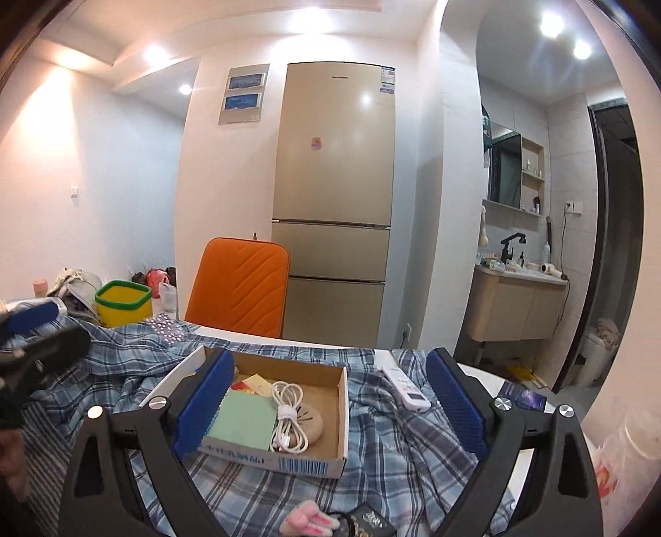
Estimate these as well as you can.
Looking at the spot at [277, 341] and the spot at [425, 331], the one further back is the spot at [425, 331].
In this photo, of the spot at [306, 201] and the spot at [427, 148], the one closer to the camera is the spot at [306, 201].
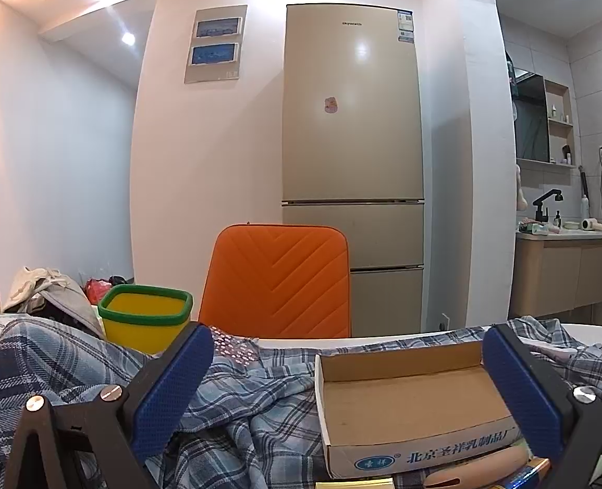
Looking at the spot at [427, 69] and the spot at [375, 476], the one further back is the spot at [427, 69].
In this photo, of the spot at [384, 67] and the spot at [162, 167], the one closer to the camera is the spot at [384, 67].
